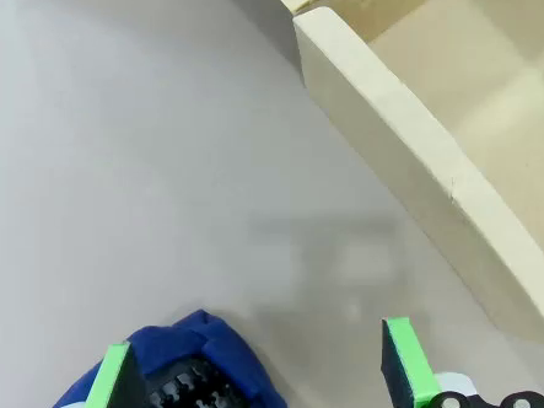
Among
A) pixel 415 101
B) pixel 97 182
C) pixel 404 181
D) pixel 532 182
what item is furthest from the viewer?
pixel 97 182

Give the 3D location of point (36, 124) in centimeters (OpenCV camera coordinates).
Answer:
(-16.3, -5.6, 27.6)

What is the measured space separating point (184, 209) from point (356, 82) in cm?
13.1

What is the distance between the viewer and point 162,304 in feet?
0.823

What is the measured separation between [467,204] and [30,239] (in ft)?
0.851

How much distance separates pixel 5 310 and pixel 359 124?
256 mm

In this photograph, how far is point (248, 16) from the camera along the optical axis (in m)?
0.268

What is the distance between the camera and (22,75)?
11.13 inches

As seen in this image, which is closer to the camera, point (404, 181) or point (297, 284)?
point (404, 181)

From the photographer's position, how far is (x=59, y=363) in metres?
0.253

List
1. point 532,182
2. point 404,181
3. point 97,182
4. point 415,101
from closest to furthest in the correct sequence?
point 415,101, point 404,181, point 532,182, point 97,182

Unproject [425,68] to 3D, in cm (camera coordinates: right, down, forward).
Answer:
(9.4, -8.3, 25.2)

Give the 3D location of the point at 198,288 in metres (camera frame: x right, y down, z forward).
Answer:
(-0.042, 0.048, 0.250)

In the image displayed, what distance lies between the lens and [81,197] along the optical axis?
26.5 cm

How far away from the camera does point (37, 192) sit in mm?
269

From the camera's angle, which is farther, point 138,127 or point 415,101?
point 138,127

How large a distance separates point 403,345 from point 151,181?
0.189 metres

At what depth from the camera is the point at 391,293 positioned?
0.783ft

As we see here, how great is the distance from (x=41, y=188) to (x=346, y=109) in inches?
7.96

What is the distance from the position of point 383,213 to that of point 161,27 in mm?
185

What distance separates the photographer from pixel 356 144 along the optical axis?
0.783 ft

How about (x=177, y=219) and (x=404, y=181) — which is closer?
(x=404, y=181)

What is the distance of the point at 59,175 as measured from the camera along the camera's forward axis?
269mm
